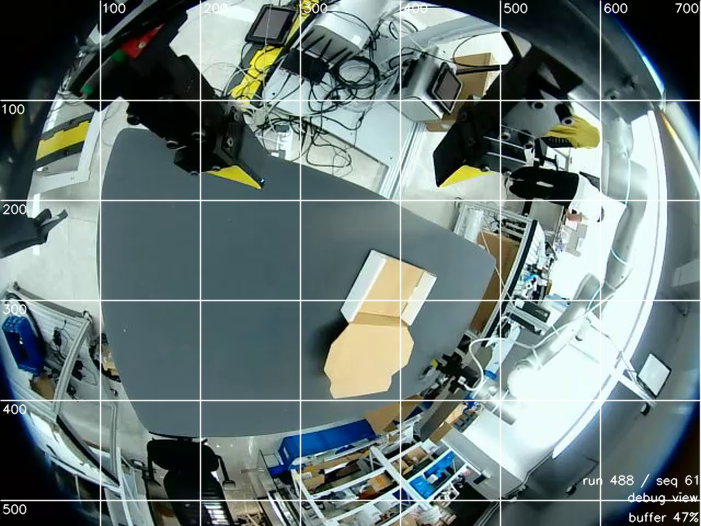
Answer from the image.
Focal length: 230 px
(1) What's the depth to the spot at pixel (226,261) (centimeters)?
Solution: 31.1 cm
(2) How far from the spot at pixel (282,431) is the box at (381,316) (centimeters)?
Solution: 47.6 cm
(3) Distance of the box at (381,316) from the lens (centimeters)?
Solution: 53.5 cm
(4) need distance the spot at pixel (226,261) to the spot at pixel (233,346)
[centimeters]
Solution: 16.9 cm
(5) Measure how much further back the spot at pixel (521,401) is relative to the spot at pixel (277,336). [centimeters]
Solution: 9.2 cm
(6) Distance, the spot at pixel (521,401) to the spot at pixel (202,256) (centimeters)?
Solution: 95.4 cm
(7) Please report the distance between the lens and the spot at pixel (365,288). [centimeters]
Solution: 42.8 cm
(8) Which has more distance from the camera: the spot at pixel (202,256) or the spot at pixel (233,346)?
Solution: the spot at pixel (233,346)
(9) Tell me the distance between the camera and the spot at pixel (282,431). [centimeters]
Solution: 54.2 cm
